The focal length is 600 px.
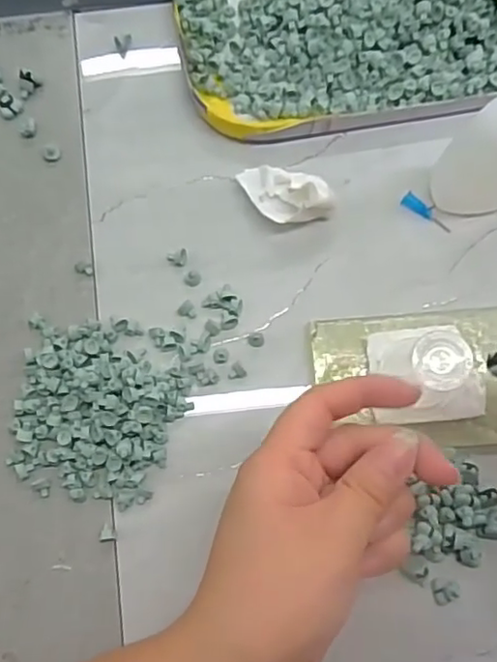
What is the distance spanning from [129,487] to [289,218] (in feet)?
0.52

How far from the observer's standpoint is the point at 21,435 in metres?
0.29

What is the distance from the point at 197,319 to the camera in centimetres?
31.5

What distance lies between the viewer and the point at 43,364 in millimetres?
297

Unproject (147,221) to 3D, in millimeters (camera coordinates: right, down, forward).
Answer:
(-55, -57, 329)

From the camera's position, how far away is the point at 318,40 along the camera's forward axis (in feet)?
1.13

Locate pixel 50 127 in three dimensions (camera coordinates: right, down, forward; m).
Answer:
(-0.110, -0.111, 0.341)

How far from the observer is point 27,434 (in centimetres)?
28.9

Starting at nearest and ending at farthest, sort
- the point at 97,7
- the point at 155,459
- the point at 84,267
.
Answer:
the point at 155,459 → the point at 84,267 → the point at 97,7

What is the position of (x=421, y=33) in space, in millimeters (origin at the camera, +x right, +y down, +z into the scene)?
(89, -154, 348)

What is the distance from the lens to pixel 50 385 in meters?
0.29

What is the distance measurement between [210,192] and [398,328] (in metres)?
0.12

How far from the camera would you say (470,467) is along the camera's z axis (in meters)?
0.29

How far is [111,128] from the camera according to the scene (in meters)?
0.34

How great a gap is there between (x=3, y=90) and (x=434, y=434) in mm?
297

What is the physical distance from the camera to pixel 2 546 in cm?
28.0

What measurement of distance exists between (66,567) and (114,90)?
10.23 inches

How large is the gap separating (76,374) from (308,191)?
0.480ft

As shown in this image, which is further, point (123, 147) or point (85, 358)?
point (123, 147)

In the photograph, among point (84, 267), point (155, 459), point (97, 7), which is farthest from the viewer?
point (97, 7)

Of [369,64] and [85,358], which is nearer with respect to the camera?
[85,358]

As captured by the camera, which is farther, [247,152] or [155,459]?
[247,152]

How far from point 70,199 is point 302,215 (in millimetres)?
125
